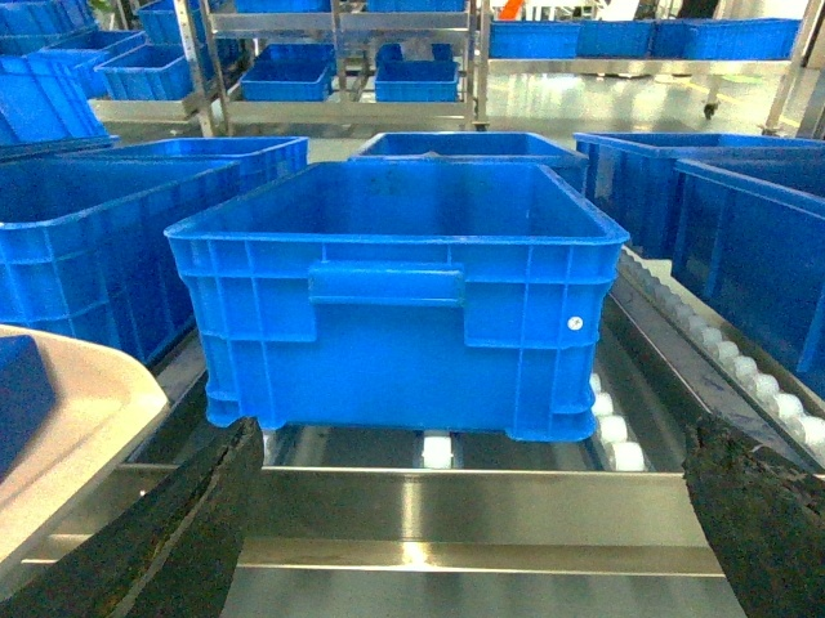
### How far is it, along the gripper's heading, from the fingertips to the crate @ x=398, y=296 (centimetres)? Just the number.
22.5

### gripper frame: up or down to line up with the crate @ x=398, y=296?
down

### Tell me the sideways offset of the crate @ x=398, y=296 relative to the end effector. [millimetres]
26 to the left

